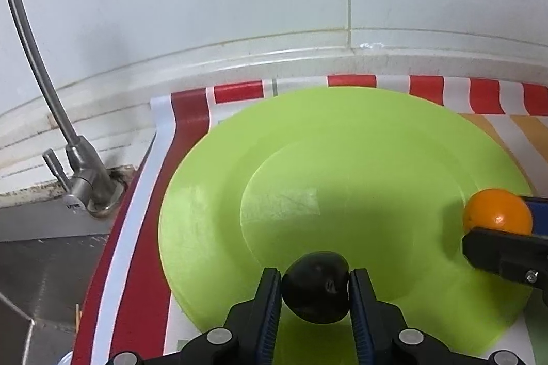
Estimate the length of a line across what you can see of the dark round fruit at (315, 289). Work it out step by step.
Physical size: about 2.7 cm
Edges: (315, 252), (315, 323)
Size in the image = 323 - 252 = 71 px
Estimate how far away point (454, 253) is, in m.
0.154
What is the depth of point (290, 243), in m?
0.165
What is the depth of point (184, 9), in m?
0.209
